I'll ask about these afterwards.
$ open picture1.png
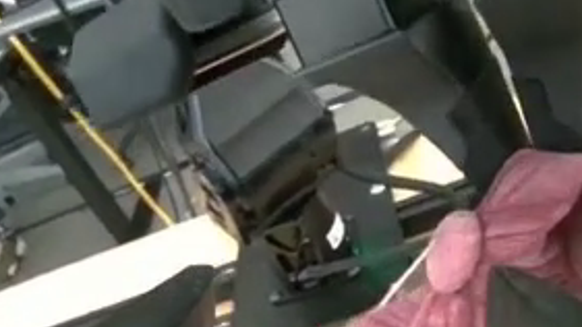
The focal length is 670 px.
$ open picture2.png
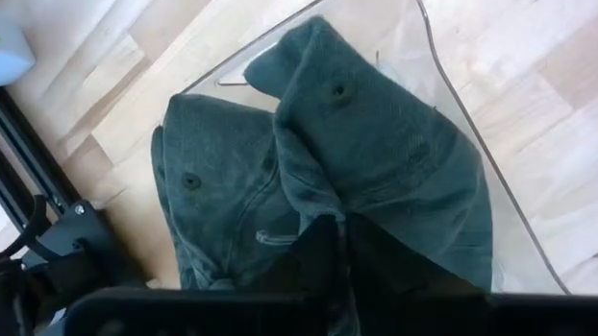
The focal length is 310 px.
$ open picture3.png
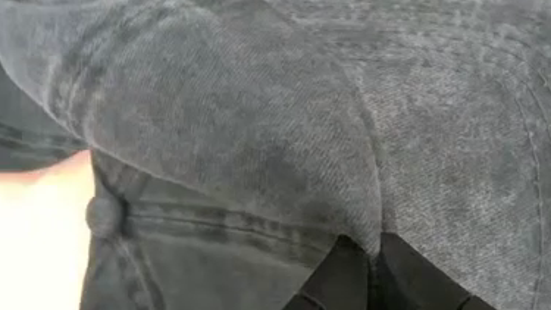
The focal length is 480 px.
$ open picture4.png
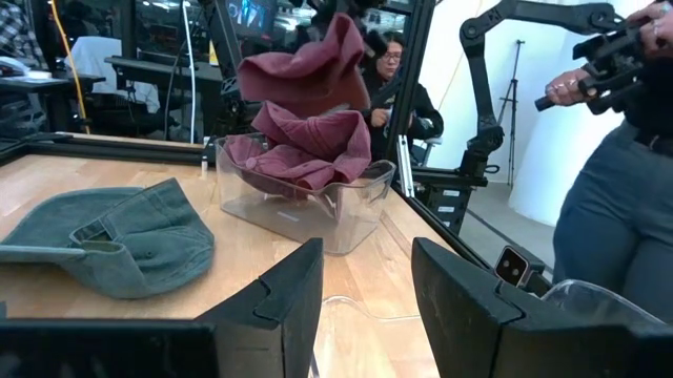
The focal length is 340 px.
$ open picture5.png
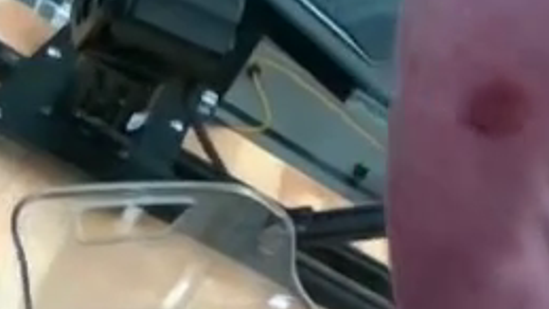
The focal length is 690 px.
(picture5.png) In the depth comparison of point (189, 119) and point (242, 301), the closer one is point (242, 301).
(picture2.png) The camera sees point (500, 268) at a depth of 260 mm.
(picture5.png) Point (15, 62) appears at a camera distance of 535 mm.
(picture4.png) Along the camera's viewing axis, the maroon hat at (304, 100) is 519 mm out.
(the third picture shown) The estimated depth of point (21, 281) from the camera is 273 mm.
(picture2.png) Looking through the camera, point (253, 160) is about 160 mm away.
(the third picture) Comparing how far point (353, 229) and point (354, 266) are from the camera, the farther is point (353, 229).
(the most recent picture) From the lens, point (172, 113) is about 563 mm away.
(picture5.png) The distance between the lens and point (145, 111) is 509 mm.
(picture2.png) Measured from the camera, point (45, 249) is 309 mm away.
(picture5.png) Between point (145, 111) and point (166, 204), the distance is 68 mm.
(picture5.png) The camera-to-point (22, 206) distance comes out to 457 mm.
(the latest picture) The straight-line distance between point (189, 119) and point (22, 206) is 163 mm.
